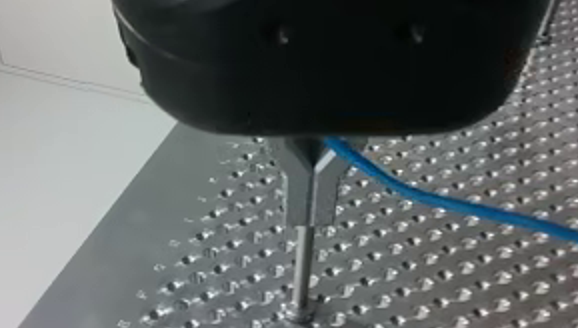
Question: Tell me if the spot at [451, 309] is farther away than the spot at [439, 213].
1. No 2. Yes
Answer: 1.

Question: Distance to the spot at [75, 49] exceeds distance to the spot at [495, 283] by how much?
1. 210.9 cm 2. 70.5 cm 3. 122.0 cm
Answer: 3.

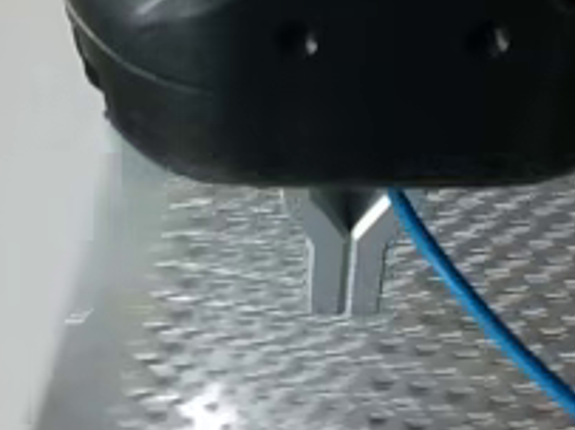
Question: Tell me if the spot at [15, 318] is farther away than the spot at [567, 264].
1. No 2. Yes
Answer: 2.

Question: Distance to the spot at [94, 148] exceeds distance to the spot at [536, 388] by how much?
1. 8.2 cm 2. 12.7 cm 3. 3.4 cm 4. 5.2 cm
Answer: 2.

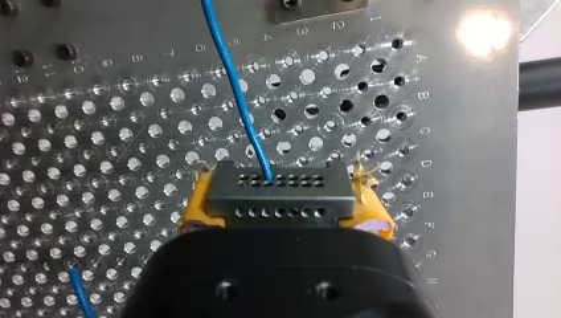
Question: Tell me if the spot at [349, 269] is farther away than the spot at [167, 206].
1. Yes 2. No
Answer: 2.

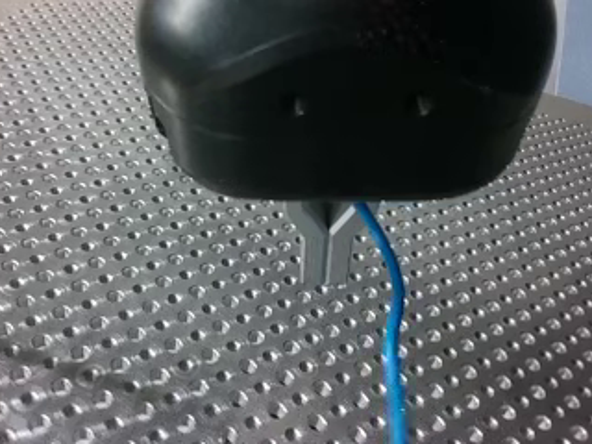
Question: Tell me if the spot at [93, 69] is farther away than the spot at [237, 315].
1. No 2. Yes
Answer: 2.

